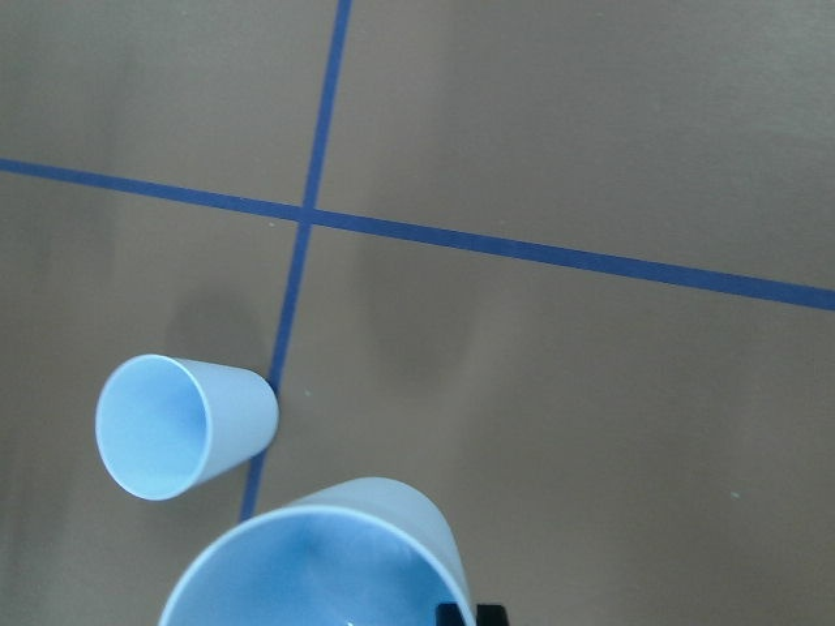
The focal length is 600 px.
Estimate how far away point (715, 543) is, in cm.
30.6
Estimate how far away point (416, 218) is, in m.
0.370
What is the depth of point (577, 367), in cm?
33.3
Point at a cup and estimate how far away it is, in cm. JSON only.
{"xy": [178, 420], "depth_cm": 37.6}
